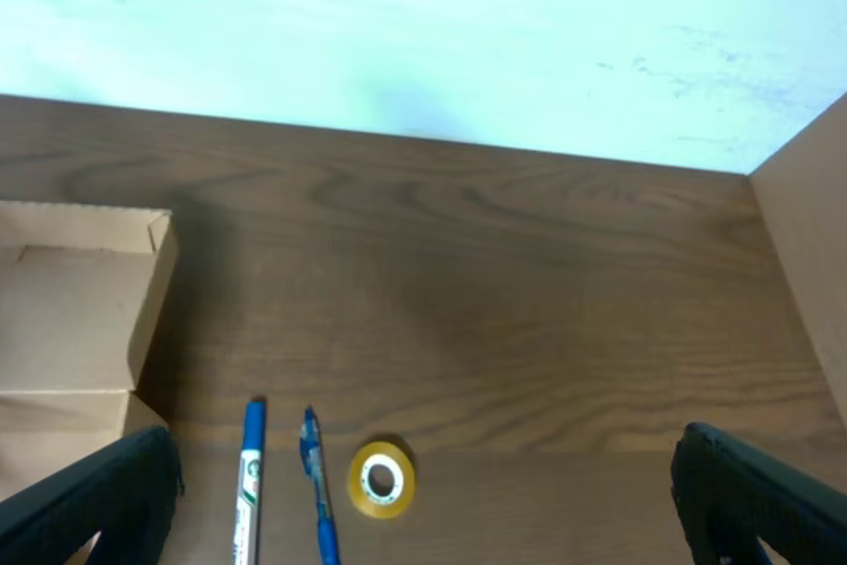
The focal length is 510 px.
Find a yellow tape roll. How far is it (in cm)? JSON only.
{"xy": [383, 504], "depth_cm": 39.9}
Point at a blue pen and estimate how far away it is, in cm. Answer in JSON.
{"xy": [309, 446], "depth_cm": 41.9}
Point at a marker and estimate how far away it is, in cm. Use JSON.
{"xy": [254, 433], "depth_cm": 41.0}
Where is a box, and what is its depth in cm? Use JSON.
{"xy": [47, 273], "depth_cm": 38.0}
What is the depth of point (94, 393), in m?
0.321
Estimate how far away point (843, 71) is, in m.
0.522
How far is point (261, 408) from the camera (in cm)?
42.4
